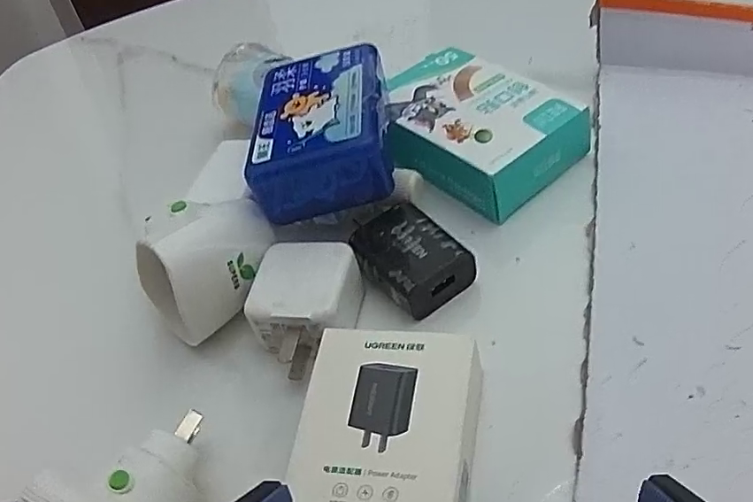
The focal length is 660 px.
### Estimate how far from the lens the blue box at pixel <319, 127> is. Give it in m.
0.259 m

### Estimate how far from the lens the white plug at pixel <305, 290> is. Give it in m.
0.253 m

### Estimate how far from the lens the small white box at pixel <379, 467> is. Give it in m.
0.206 m

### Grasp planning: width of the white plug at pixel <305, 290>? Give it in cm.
5.2 cm

